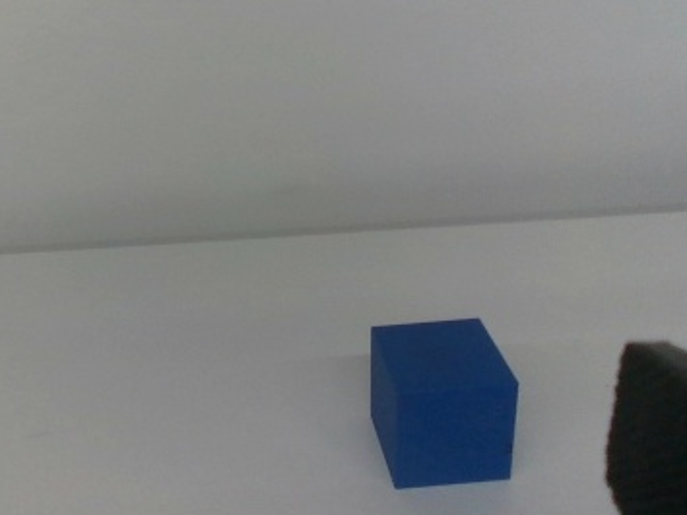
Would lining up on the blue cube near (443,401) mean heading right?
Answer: yep
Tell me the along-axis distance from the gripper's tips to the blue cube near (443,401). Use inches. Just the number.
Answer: 7.9
